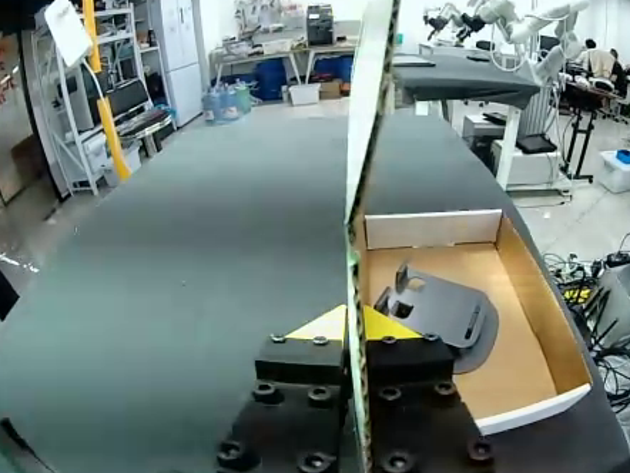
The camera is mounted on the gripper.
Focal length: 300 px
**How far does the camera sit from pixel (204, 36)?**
3589 millimetres

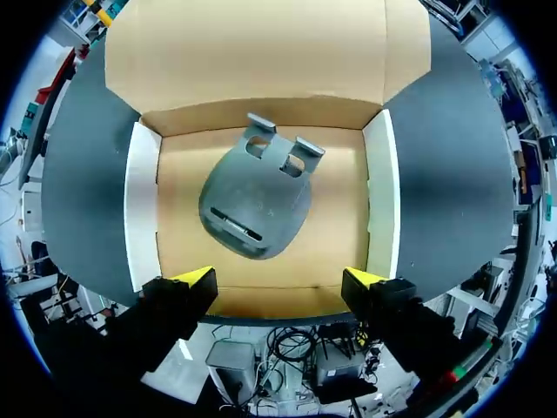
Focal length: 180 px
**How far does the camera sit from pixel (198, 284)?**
81 millimetres

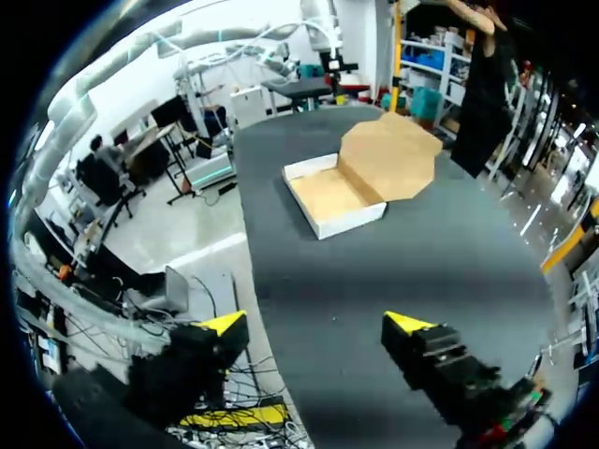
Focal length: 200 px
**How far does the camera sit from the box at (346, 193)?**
429 millimetres

